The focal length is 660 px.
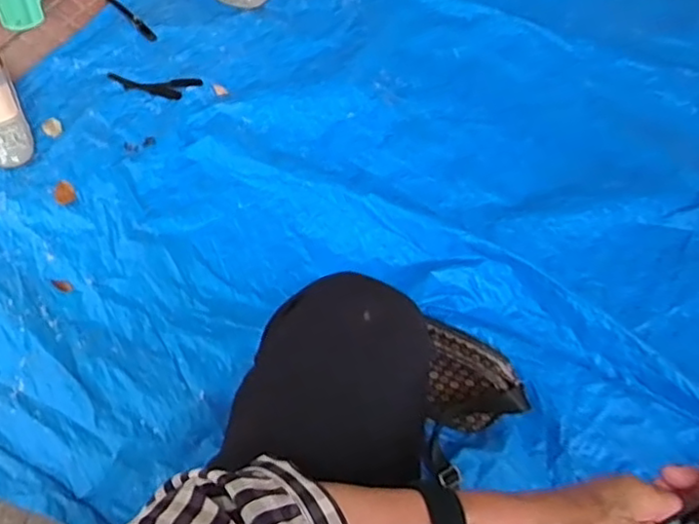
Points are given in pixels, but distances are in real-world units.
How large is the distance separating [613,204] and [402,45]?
442 mm

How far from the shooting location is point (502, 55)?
1248 mm

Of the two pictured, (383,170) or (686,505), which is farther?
(383,170)

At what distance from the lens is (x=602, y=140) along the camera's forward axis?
3.895ft

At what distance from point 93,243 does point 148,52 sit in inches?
14.73

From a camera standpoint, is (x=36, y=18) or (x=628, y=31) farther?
(x=628, y=31)

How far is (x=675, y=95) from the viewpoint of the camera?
1.242m

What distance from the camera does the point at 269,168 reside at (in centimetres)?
102.4

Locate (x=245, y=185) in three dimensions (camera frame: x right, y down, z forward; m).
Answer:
(-0.167, -0.121, 1.021)

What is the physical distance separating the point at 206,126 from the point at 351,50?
316mm

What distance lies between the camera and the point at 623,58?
1.272m

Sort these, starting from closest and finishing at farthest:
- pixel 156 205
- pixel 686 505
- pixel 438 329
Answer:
pixel 686 505
pixel 438 329
pixel 156 205

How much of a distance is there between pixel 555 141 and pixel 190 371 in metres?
0.719

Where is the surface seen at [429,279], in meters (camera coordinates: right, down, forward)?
(0.109, 0.024, 1.003)

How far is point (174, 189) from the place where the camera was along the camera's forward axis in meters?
0.993

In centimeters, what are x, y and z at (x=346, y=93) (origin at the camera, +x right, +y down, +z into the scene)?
(-1.1, -28.9, 114.1)

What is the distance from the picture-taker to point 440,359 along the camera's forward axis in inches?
33.67

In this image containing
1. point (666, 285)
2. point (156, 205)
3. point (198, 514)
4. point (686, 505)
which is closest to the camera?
point (198, 514)

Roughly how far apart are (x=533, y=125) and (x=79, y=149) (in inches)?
29.68

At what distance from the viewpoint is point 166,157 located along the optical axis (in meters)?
1.005

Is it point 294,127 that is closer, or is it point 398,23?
point 294,127

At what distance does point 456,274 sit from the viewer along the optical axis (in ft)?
3.332

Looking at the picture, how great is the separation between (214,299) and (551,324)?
19.07 inches
